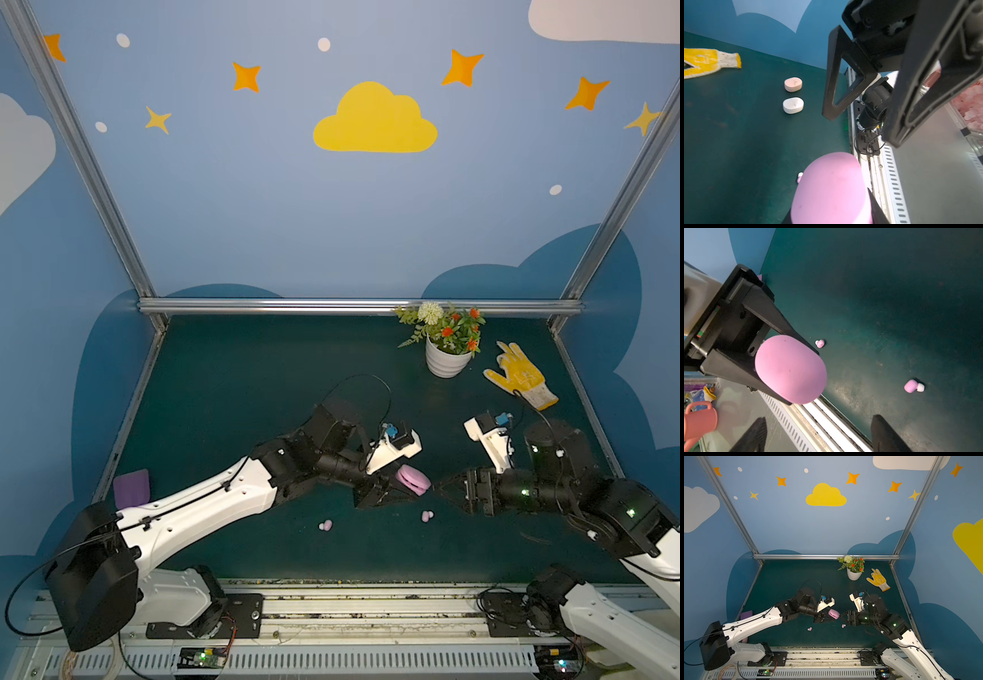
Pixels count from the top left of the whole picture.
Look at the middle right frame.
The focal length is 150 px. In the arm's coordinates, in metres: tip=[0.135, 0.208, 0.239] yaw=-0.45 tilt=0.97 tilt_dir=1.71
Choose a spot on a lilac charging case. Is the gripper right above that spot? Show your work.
Lilac charging case: pixel (790, 369)
Spot straight below the gripper: (895, 397)
Error right in the image ≈ -0.013 m
Error up in the image ≈ 0.031 m
Image right, in the arm's axes = (cos(yaw), sin(yaw)) = (cos(-0.45), sin(-0.45)) = (0.900, -0.435)
Image up, in the arm's axes = (-sin(yaw), cos(yaw)) = (0.435, 0.900)
Move = error right * image right + error up * image up = -0.013 * (0.900, -0.435) + 0.031 * (0.435, 0.900) = (0.002, 0.034) m
Target = tip + move = (0.135, 0.208) + (0.002, 0.034) = (0.137, 0.242) m
Distance to move = sqrt(0.002^2 + 0.034^2) = 0.034 m
Lined up (within 0.02 m)? 0.034 >= 0.02, so no
